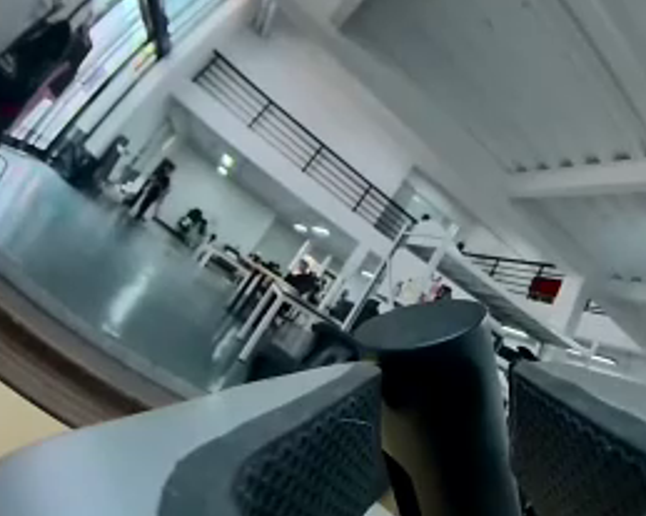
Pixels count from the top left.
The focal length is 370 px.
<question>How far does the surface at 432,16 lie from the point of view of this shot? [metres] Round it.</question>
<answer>1.76 metres.</answer>
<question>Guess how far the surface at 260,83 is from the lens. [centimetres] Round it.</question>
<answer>445 centimetres.</answer>
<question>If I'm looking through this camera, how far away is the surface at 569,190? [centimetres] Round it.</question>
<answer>209 centimetres.</answer>
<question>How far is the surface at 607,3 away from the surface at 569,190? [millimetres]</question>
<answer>1342 millimetres.</answer>
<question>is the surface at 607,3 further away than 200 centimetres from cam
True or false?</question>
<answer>False.</answer>
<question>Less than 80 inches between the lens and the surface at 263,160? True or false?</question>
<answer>False.</answer>
